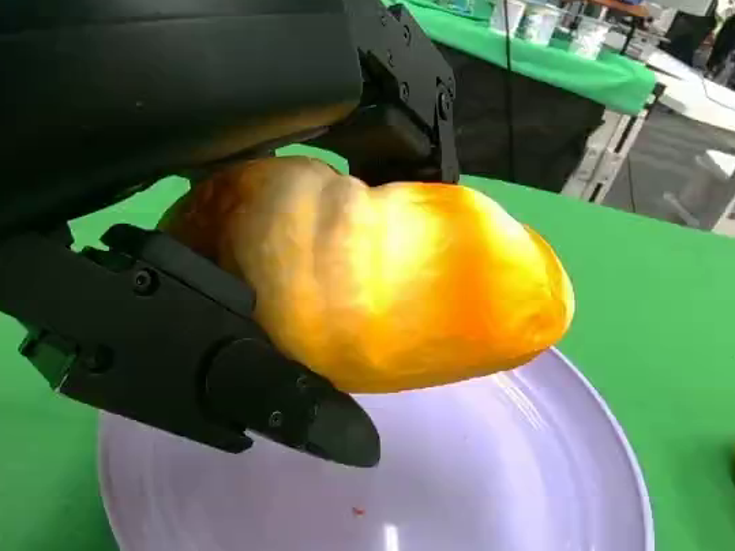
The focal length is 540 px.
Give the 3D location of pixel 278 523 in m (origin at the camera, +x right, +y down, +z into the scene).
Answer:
(-0.029, 0.080, 0.176)

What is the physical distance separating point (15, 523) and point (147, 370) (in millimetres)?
117

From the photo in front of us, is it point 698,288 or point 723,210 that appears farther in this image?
point 723,210

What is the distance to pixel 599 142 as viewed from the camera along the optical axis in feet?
3.07

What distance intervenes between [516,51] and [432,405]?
2.554 feet

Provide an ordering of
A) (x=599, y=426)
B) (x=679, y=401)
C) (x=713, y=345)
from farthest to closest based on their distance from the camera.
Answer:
1. (x=713, y=345)
2. (x=679, y=401)
3. (x=599, y=426)

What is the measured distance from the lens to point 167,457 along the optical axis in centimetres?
17.7

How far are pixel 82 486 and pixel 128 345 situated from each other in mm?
121

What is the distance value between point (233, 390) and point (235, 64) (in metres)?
0.05

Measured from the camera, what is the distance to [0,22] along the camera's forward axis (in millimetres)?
51

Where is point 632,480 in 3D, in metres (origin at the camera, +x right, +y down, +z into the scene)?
(0.101, 0.079, 0.205)

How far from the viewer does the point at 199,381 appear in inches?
3.51

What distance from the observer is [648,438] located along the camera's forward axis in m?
0.26

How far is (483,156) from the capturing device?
948mm

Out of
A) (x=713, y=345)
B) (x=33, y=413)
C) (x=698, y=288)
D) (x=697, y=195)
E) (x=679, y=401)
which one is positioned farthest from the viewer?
(x=697, y=195)

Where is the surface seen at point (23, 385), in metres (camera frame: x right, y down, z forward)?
(-0.126, 0.040, 0.197)

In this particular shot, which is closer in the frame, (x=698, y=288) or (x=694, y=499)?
(x=694, y=499)

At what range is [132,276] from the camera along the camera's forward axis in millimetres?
81

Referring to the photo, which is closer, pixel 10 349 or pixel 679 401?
pixel 10 349

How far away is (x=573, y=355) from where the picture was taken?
0.30 meters

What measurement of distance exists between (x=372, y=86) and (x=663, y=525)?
21.3 centimetres

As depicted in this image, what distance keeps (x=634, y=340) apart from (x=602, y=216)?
0.680 ft

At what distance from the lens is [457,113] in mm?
905
